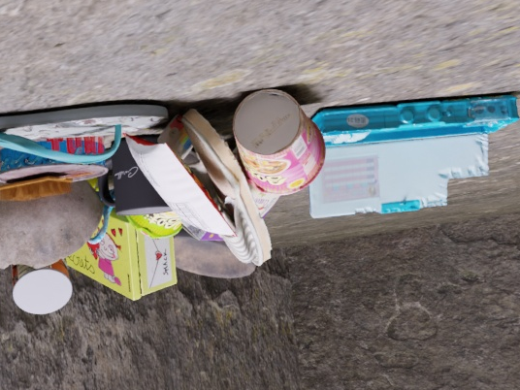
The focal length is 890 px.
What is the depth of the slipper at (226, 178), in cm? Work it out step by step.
Edge pixels: (199, 113), (254, 264)
Actual size parallel to the image plane ≈ 18.3 cm
Size in pixels = √((254 - 199)² + (264 - 113)²) = 161 px
Depth = focal length · actual size / size in pixels = 890 · 18.3 / 161 = 101.2 cm
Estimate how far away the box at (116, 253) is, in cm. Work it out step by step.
Edge pixels: (87, 243), (172, 286)
Actual size parallel to the image plane ≈ 14.1 cm
Size in pixels = √((172 - 87)² + (286 - 243)²) = 95 px
Depth = focal length · actual size / size in pixels = 890 · 14.1 / 95 = 132.1 cm
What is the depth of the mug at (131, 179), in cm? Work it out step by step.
Edge pixels: (140, 138), (139, 214)
Actual size parallel to the image plane ≈ 9.4 cm
Size in pixels = √((140 - 139)² + (214 - 138)²) = 76 px
Depth = focal length · actual size / size in pixels = 890 · 9.4 / 76 = 110.1 cm
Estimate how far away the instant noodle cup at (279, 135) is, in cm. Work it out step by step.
Edge pixels: (278, 89), (278, 195)
Actual size parallel to the image plane ≈ 11.0 cm
Size in pixels = 195 - 89 = 106 px
Depth = focal length · actual size / size in pixels = 890 · 11.0 / 106 = 92.4 cm
